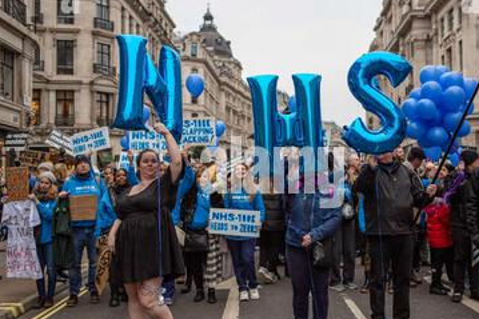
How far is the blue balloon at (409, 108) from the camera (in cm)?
917.6
